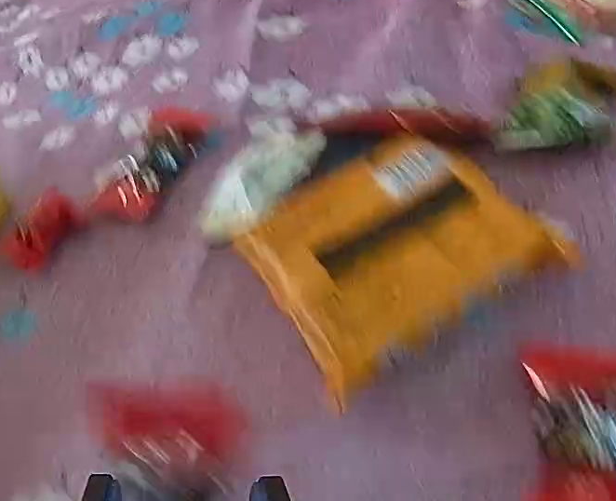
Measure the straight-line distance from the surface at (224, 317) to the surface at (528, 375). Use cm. Approx. 10.3 cm.
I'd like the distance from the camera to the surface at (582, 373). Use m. Approx. 0.156 m.
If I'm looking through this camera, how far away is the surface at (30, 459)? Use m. Approx. 0.169 m.
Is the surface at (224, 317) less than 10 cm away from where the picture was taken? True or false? False.
